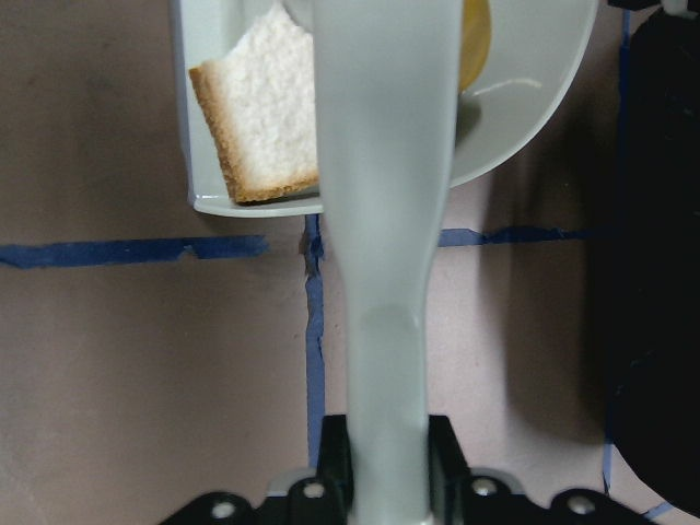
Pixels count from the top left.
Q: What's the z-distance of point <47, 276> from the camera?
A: 20.6 cm
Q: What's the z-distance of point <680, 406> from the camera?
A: 28.9 cm
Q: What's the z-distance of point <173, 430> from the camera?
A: 23.3 cm
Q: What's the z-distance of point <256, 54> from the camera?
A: 21.8 cm
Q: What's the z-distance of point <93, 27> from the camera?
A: 20.0 cm
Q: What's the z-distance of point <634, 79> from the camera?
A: 32.8 cm
